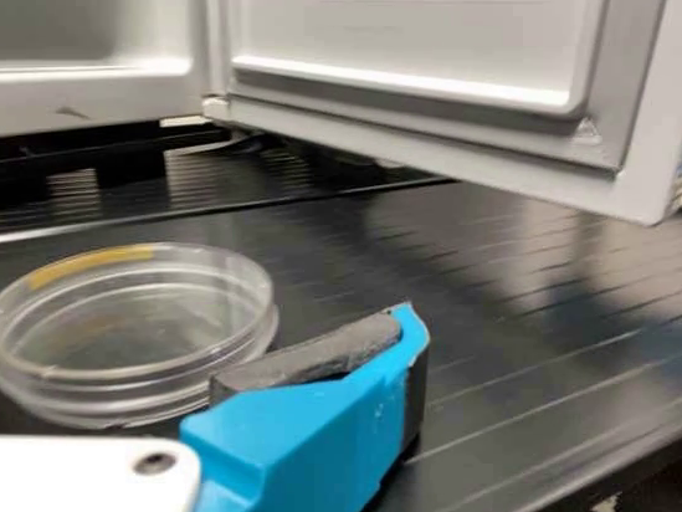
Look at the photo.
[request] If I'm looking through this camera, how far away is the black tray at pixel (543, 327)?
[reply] The camera is 9.3in from the black tray at pixel (543, 327).
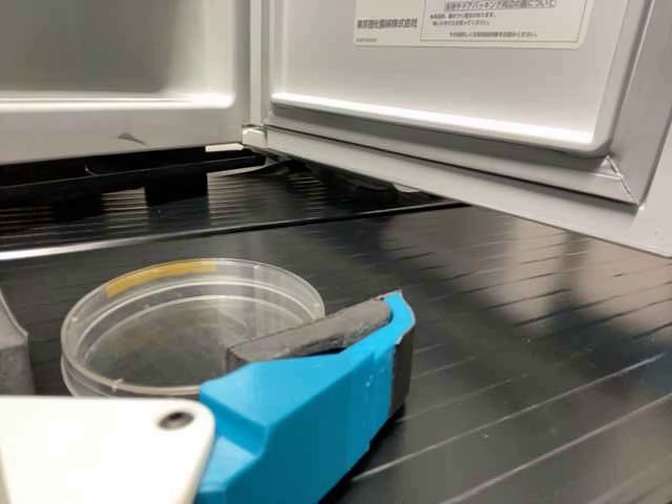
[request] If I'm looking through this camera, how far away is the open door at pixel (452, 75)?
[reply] The camera is 10.9in from the open door at pixel (452, 75).
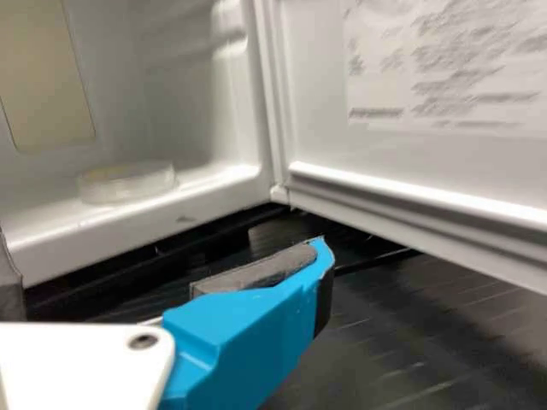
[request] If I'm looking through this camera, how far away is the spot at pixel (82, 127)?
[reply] The camera is 21.7in from the spot at pixel (82, 127).
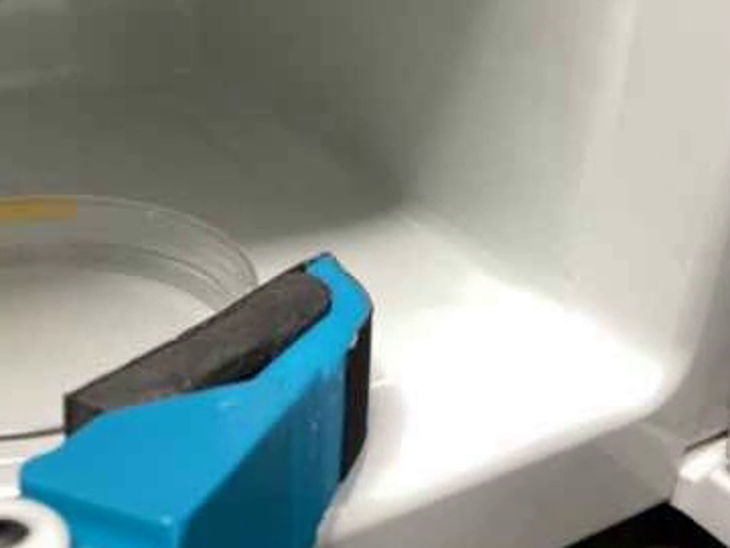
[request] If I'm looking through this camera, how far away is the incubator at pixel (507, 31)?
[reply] The camera is 9.3in from the incubator at pixel (507, 31).
